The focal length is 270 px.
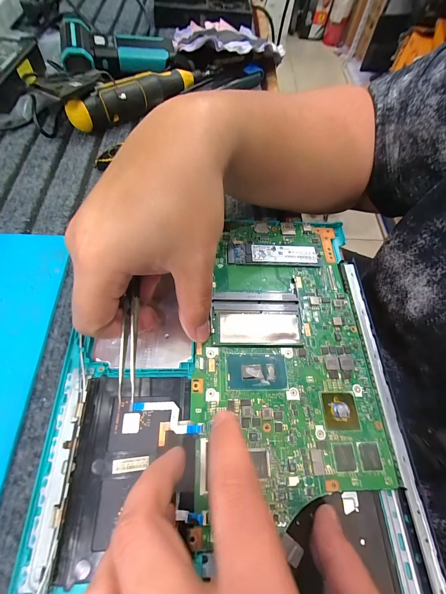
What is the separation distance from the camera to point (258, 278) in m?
0.233

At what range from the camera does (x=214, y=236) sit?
161 mm

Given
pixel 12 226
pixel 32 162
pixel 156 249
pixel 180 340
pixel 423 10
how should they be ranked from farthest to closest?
pixel 423 10, pixel 32 162, pixel 12 226, pixel 180 340, pixel 156 249

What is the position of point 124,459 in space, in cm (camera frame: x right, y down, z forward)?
(-6.1, 10.1, 16.8)

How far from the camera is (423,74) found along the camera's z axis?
21.6 cm

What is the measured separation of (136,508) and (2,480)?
0.111 m

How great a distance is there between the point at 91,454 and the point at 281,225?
234 millimetres

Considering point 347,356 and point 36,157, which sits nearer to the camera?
point 347,356

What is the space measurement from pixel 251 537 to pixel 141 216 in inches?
5.68

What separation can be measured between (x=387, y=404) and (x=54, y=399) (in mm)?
228

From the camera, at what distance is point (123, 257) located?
14.3 centimetres

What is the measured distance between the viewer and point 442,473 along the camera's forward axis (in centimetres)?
20.1

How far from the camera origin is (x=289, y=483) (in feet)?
0.535

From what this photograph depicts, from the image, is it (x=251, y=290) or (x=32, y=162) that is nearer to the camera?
(x=251, y=290)

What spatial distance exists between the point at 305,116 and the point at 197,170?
11.5 cm

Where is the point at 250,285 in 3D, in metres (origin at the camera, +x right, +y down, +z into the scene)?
(0.023, -0.010, 0.229)

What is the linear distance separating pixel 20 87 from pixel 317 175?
0.346 metres

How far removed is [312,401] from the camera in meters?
0.188

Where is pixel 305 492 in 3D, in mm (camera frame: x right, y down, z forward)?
(49, 117, 163)

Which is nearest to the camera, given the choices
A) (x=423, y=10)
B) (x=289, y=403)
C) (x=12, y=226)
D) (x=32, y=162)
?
(x=289, y=403)

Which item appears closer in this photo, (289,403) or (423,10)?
(289,403)

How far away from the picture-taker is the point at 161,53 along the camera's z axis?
0.362m

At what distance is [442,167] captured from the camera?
20.7 cm
